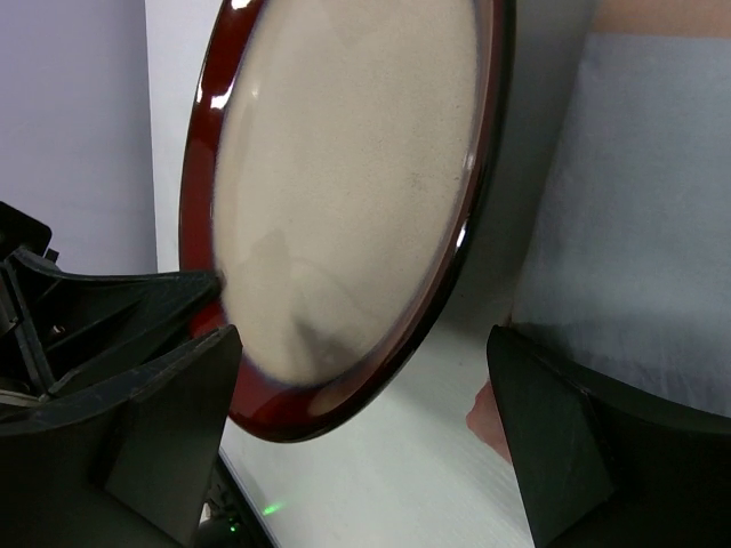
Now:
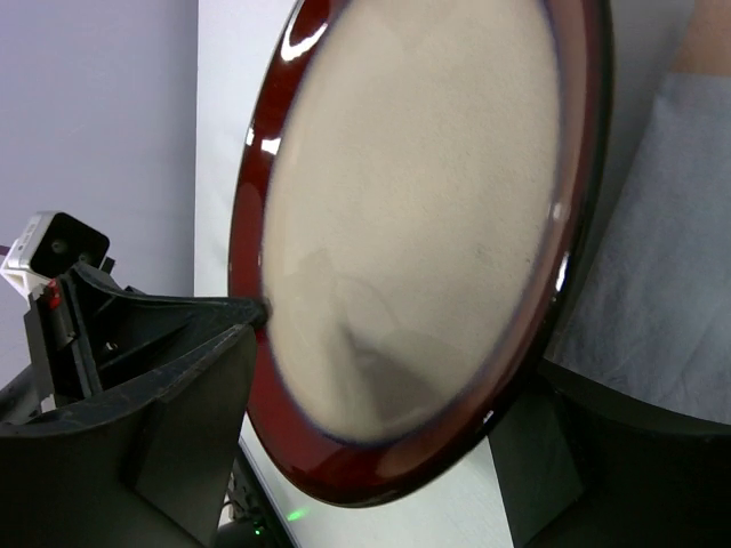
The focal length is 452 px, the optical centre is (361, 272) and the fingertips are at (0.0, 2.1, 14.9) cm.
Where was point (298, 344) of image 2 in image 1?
[254, 314]
